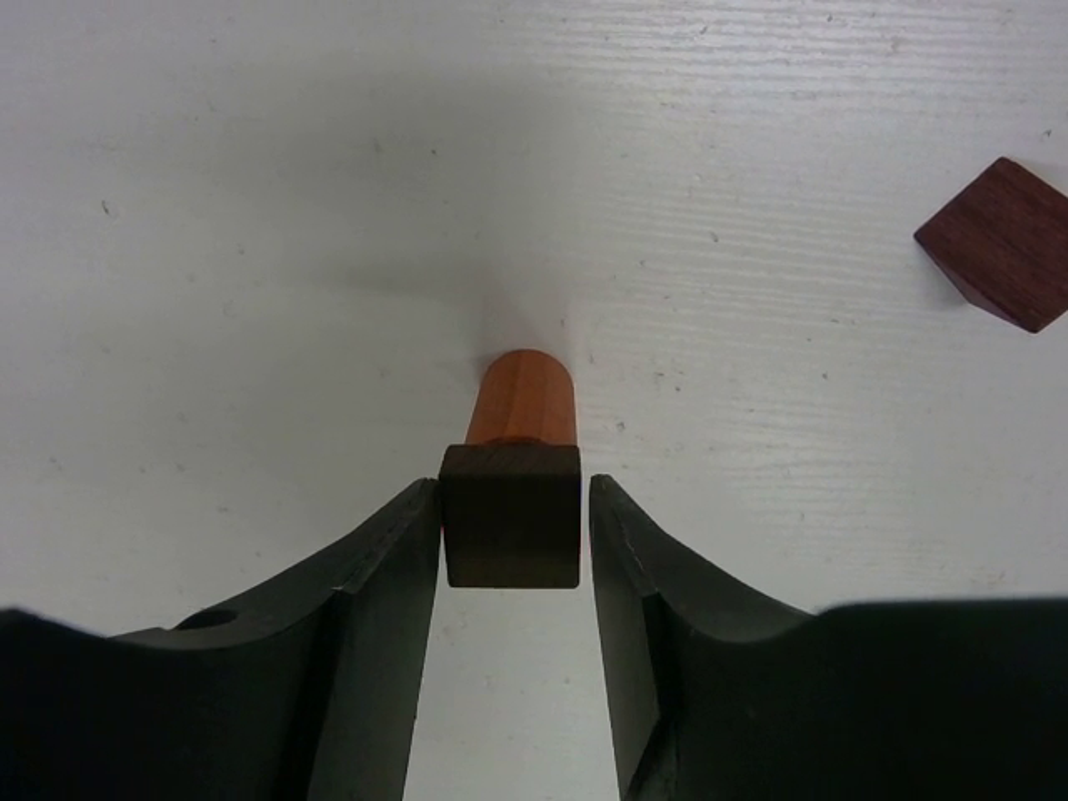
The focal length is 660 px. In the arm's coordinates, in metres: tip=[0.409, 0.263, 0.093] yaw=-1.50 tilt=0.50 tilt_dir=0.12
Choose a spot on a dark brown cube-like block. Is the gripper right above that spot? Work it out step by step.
Dark brown cube-like block: pixel (509, 496)
Where the gripper would land: (514, 490)
Gap right in the image: about -0.001 m
Gap up in the image: about 0.004 m
Image right, in the arm's axes = (cos(yaw), sin(yaw)) = (cos(-1.50), sin(-1.50)) = (0.071, -0.997)
Image up, in the arm's axes = (-sin(yaw), cos(yaw)) = (0.997, 0.071)
Move = gap right * image right + gap up * image up = -0.001 * (0.071, -0.997) + 0.004 * (0.997, 0.071) = (0.004, 0.001) m
New position = tip + move = (0.409, 0.263) + (0.004, 0.001) = (0.413, 0.264) m
Length of the move = sqrt(0.004^2 + 0.001^2) = 0.004 m
Lined up (within 0.02 m)? 0.004 < 0.02, so yes
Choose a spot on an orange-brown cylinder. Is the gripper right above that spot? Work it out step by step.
Orange-brown cylinder: pixel (524, 404)
Where the gripper would land: (514, 490)
Gap right in the image: about 0.001 m
Gap up in the image: about 0.012 m
Image right, in the arm's axes = (cos(yaw), sin(yaw)) = (cos(-1.50), sin(-1.50)) = (0.071, -0.997)
Image up, in the arm's axes = (-sin(yaw), cos(yaw)) = (0.997, 0.071)
Move = gap right * image right + gap up * image up = 0.001 * (0.071, -0.997) + 0.012 * (0.997, 0.071) = (0.012, 0.000) m
New position = tip + move = (0.409, 0.263) + (0.012, 0.000) = (0.421, 0.263) m
Length of the move = sqrt(0.012^2 + 0.000^2) = 0.012 m
Lined up (within 0.02 m)? 0.012 < 0.02, so yes
